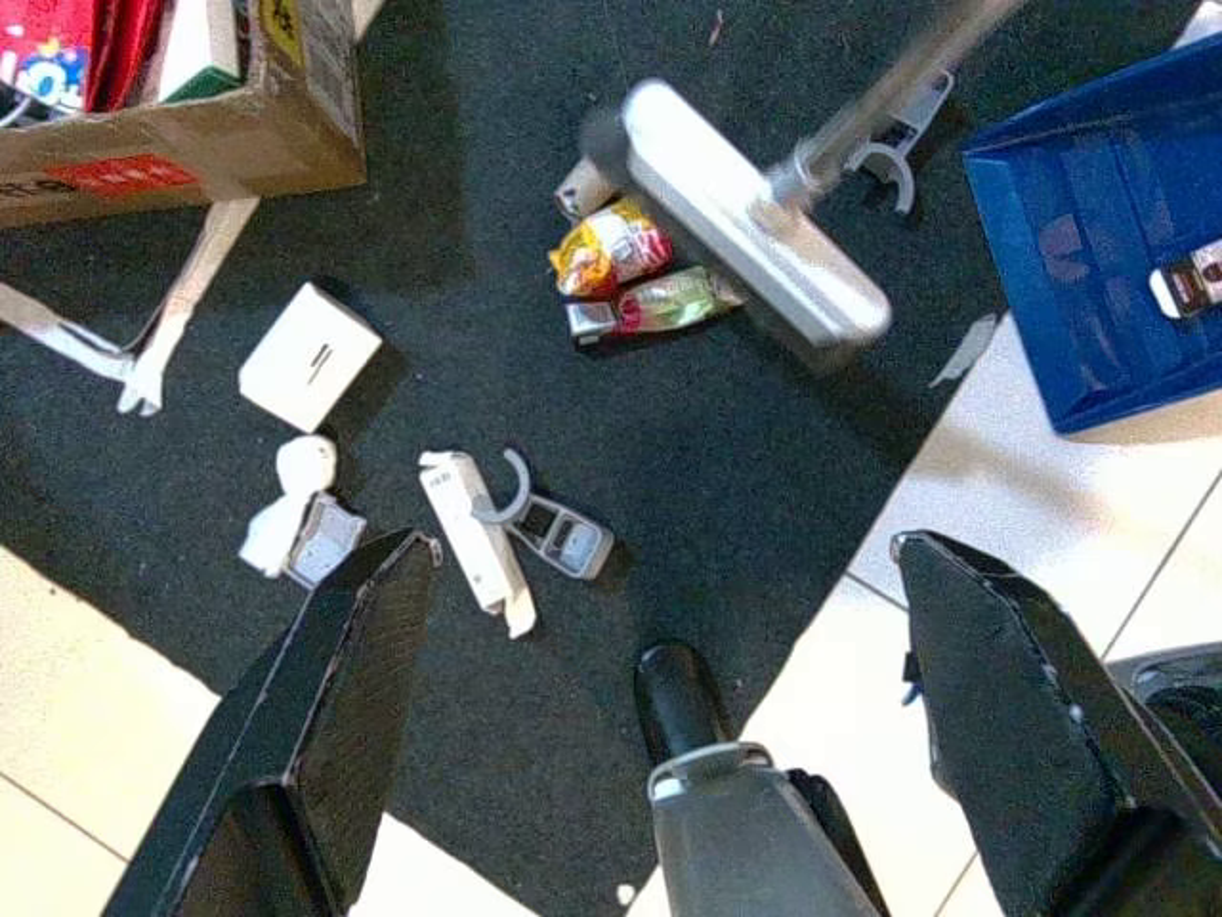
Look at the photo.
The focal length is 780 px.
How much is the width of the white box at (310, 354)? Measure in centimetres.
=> Roughly 10.7 cm
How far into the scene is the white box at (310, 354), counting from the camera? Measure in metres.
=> Roughly 0.627 m
